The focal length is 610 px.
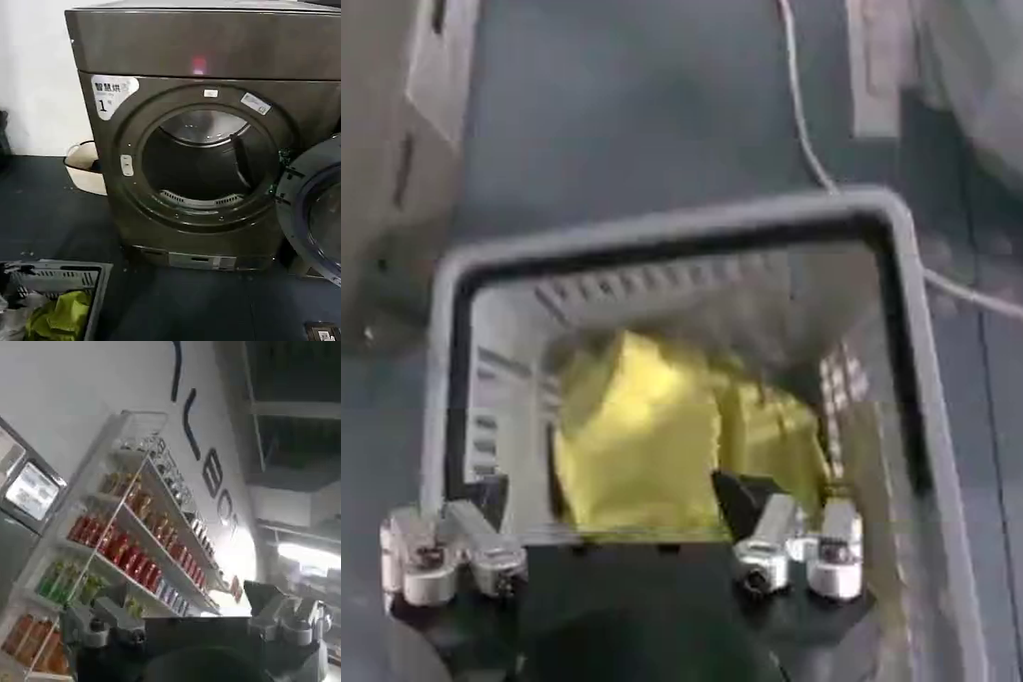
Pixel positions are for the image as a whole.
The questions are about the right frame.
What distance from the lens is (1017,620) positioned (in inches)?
20.31

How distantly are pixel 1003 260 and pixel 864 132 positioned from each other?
0.178 m

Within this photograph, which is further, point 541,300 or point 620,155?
point 620,155

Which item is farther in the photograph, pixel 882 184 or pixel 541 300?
pixel 882 184

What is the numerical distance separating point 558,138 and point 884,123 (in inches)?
13.42

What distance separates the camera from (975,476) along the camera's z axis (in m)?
0.549

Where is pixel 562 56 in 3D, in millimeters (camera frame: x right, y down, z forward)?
(-143, -337, 715)

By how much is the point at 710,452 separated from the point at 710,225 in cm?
17.1

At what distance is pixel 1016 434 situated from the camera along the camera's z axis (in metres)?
0.552

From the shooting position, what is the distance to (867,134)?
64.0 cm

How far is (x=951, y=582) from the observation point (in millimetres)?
312

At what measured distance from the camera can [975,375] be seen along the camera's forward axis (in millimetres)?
570

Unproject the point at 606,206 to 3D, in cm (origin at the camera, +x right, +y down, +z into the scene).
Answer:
(-8.2, -14.4, 65.6)

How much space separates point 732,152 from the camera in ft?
2.125

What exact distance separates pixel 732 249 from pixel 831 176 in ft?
0.901

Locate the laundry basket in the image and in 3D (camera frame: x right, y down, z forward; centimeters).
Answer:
(482, 299), at (-14.1, -3.0, 41.8)

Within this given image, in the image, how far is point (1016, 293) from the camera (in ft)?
1.908
